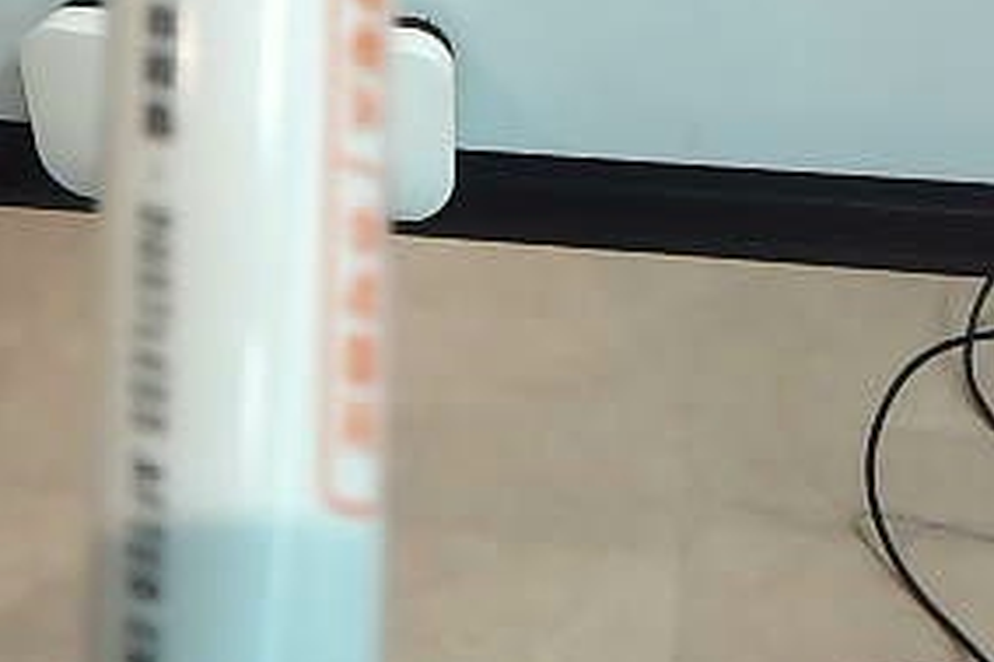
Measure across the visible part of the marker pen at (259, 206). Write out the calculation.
Physical size ≈ 1.4 cm
Opposite edges: (103, 205), (390, 207)
Size in pixels = sqrt((390 - 103)^2 + (207 - 205)^2) = 287 px
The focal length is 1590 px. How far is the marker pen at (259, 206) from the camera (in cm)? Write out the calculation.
Depth = focal length * physical size / size in pixels = 1590 * 1.4 / 287 = 7.8 cm
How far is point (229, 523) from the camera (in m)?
0.076
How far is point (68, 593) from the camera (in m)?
1.212
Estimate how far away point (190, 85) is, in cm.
7.6
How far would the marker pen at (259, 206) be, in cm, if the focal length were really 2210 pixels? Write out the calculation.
Depth = focal length * physical size / size in pixels = 2210 * 1.4 / 287 = 10.8 cm
